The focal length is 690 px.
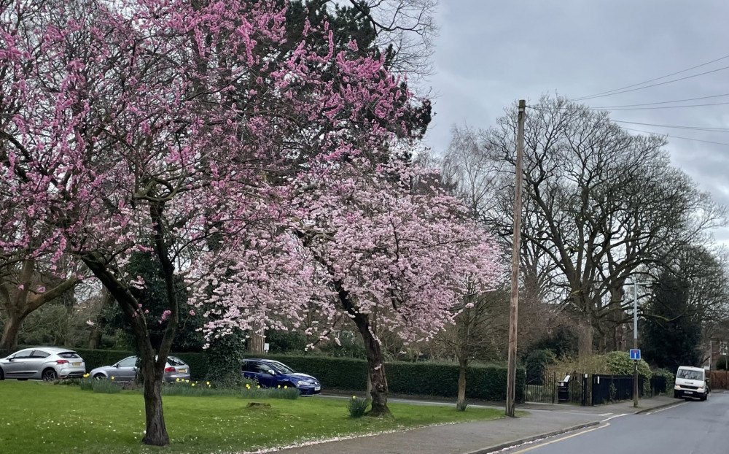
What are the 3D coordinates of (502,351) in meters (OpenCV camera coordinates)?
(6.20, 5.58, 30.88)

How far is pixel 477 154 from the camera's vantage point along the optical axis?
129 ft

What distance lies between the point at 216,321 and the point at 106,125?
891cm

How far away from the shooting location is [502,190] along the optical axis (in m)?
39.0

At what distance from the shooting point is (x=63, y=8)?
399 inches

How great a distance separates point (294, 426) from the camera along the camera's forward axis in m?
16.0

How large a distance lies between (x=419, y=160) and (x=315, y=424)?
28.5 ft

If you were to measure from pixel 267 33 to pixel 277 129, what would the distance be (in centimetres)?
171

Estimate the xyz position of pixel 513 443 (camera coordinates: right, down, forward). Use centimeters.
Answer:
(330, 478, 1521)

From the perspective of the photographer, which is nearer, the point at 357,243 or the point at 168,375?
the point at 357,243

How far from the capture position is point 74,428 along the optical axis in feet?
41.9

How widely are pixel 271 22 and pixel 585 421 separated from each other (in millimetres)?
16189

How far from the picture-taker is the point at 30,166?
30.0ft

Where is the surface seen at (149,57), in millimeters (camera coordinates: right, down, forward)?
(-3208, -2533, 10273)

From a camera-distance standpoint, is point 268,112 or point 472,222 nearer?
point 268,112

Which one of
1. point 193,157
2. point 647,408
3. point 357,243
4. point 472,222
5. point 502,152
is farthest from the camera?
point 502,152

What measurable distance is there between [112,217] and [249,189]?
2.13 metres

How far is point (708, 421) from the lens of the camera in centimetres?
2536

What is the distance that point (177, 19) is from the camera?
1022cm

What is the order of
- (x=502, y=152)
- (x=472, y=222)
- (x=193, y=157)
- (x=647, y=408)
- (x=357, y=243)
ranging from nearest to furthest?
(x=193, y=157) → (x=357, y=243) → (x=472, y=222) → (x=647, y=408) → (x=502, y=152)

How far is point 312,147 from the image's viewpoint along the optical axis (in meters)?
12.3

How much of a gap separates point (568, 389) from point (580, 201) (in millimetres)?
13085

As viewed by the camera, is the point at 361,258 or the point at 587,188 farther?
the point at 587,188
